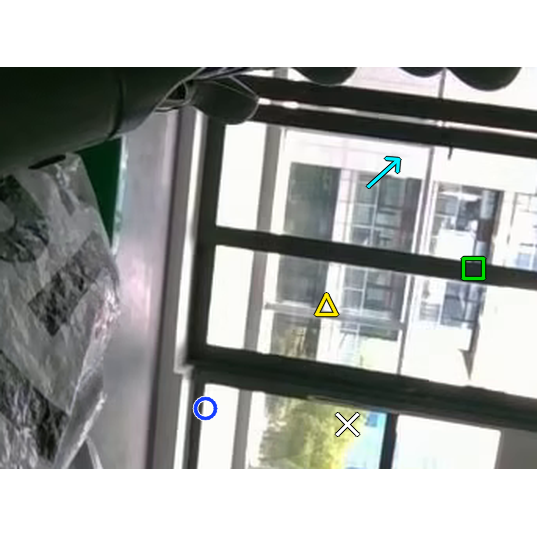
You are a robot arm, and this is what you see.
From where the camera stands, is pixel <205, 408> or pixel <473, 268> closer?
pixel <473, 268>
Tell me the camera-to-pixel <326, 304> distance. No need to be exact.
7 feet
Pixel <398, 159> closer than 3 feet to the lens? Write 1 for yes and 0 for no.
0
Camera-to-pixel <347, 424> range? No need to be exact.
7 feet
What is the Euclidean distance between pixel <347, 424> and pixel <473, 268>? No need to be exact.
2 feet
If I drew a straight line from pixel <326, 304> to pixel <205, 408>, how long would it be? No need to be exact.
2 feet
